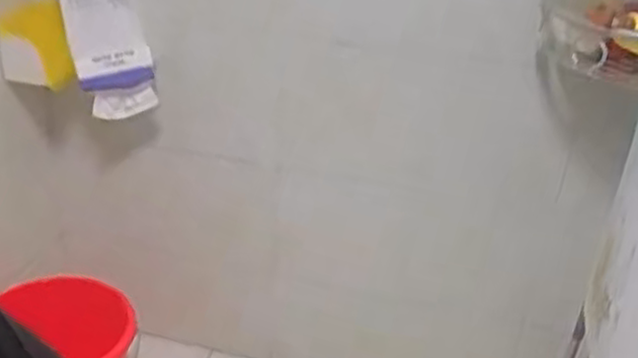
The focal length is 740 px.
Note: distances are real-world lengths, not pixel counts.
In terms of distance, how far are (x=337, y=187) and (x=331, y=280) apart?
310 millimetres

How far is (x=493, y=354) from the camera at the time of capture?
6.334 ft

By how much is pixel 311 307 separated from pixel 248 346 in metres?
0.246

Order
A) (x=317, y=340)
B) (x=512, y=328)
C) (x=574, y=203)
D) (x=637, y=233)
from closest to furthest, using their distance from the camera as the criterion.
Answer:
(x=637, y=233)
(x=574, y=203)
(x=512, y=328)
(x=317, y=340)

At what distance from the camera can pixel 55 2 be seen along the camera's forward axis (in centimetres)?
165.4

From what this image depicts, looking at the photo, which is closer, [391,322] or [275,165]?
[275,165]

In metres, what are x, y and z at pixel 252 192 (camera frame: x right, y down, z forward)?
(-0.171, 0.036, 1.892)

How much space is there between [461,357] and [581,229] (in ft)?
1.627

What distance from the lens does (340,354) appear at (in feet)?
6.946

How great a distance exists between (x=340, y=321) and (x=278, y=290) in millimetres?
194

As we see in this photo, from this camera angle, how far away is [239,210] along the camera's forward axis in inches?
77.06

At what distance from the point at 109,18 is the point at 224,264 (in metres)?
0.772

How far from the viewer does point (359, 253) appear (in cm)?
193.8

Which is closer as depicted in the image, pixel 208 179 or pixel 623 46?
pixel 623 46

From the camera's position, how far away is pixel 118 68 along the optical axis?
5.470 feet

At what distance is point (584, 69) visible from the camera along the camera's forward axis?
1447mm

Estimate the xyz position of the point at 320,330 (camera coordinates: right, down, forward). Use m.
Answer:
(0.004, 0.436, 2.110)

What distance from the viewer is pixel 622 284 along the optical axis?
1.158 metres

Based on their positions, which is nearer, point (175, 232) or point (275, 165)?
point (275, 165)

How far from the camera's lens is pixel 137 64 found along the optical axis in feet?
5.459

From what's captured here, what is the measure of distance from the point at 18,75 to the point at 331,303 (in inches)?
39.65

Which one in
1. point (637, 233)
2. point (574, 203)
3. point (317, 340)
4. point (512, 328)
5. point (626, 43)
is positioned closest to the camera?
point (637, 233)

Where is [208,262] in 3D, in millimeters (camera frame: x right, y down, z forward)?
(-317, 239, 2091)
